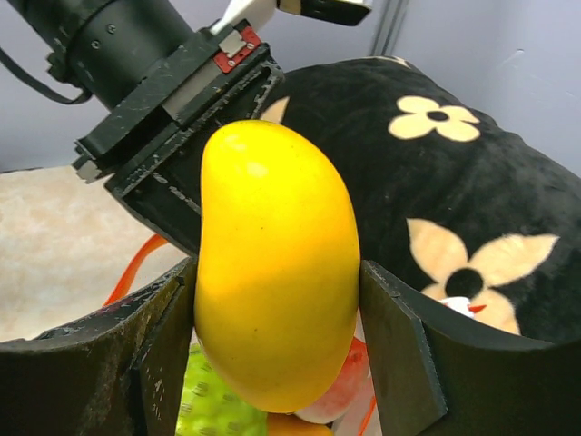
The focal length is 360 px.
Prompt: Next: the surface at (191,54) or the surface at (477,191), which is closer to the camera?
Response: the surface at (191,54)

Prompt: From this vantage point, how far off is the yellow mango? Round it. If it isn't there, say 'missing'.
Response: 11 cm

